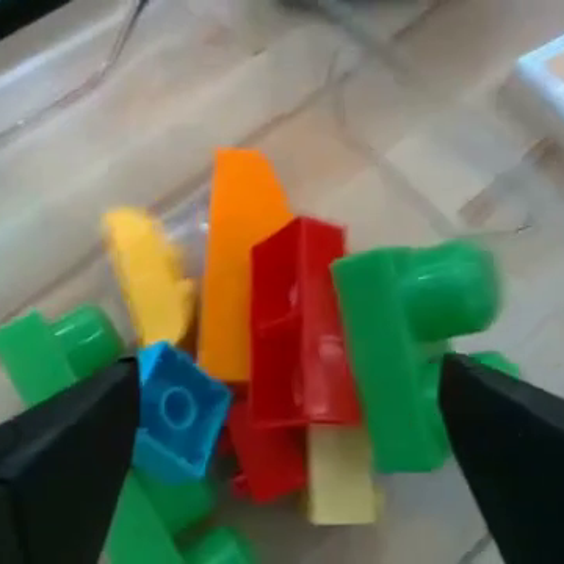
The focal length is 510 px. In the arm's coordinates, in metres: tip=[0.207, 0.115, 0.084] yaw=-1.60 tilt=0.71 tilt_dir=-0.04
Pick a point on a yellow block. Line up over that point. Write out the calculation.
Yellow block: at (157, 289)
Where the gripper would land: (280, 407)
Error right in the image ≈ -0.042 m
Error up in the image ≈ 0.044 m
Image right, in the arm's axes = (cos(yaw), sin(yaw)) = (cos(-1.60), sin(-1.60)) = (-0.029, -1.000)
Image up, in the arm's axes = (-sin(yaw), cos(yaw)) = (1.000, -0.029)
Move = error right × image right + error up × image up = -0.042 × (-0.029, -1.000) + 0.044 × (1.000, -0.029) = (0.045, 0.041) m
Target = tip + move = (0.207, 0.115) + (0.045, 0.041) = (0.252, 0.156) m
Length of the move = √(0.045² + 0.041²) = 0.061 m
Lined up already (within 0.02 m)? 0.061 ≥ 0.02, so no
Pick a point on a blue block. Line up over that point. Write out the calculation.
Blue block: at (185, 398)
Where the gripper would land: (280, 407)
Error right in the image ≈ -0.029 m
Error up in the image ≈ 0.002 m
Image right, in the arm's axes = (cos(yaw), sin(yaw)) = (cos(-1.60), sin(-1.60)) = (-0.029, -1.000)
Image up, in the arm's axes = (-sin(yaw), cos(yaw)) = (1.000, -0.029)
Move = error right × image right + error up × image up = -0.029 × (-0.029, -1.000) + 0.002 × (1.000, -0.029) = (0.003, 0.029) m
Target = tip + move = (0.207, 0.115) + (0.003, 0.029) = (0.210, 0.144) m
Length of the move = √(0.003² + 0.029²) = 0.029 m
Lined up already (within 0.02 m)? 0.029 ≥ 0.02, so no
